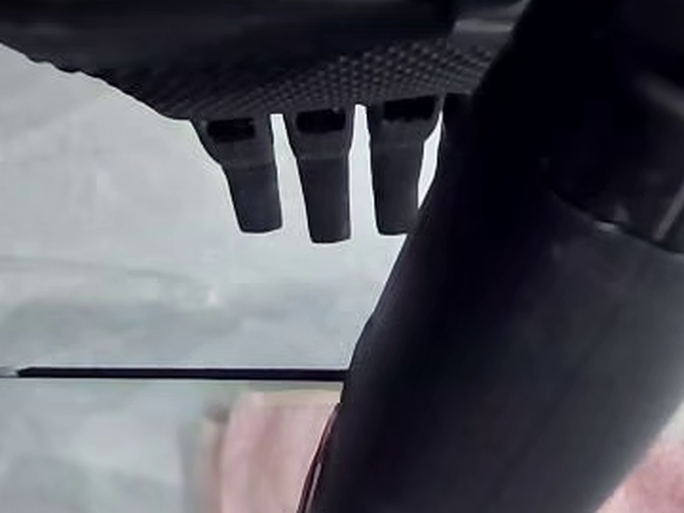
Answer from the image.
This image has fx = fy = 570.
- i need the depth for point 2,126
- 35.5 centimetres.
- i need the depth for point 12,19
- 6.0 centimetres.
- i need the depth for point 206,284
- 32.0 centimetres.
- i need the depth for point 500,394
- 5.1 centimetres.
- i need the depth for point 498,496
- 5.5 centimetres.
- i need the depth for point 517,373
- 4.9 centimetres.
